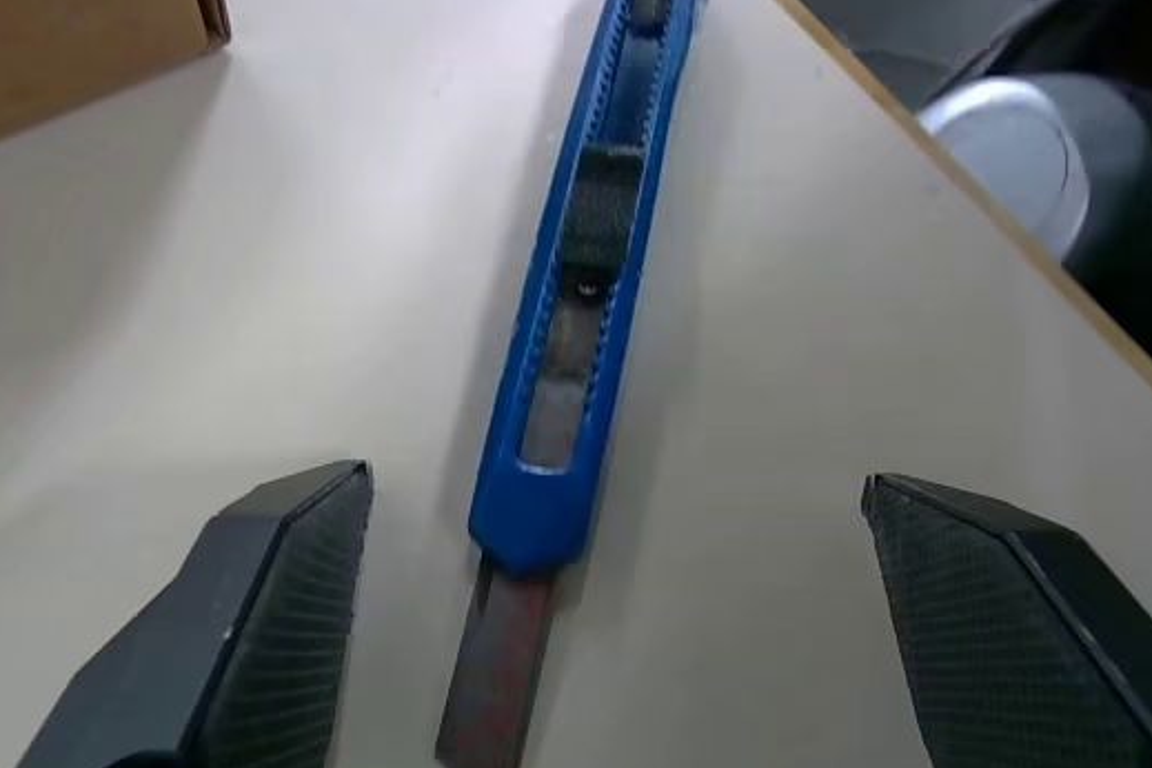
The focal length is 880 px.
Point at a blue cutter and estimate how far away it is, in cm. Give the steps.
Pixel: (547, 440)
Endpoints: (506, 361), (617, 384)
Apparent size = sqrt((617 - 506)**2 + (384 - 361)**2) = 113 px
Actual size ~ 1.4 cm
Depth = focal length * actual size / apparent size = 880 * 1.4 / 113 = 10.9 cm
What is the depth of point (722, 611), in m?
0.103
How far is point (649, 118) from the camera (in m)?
0.134
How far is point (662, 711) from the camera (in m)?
0.096
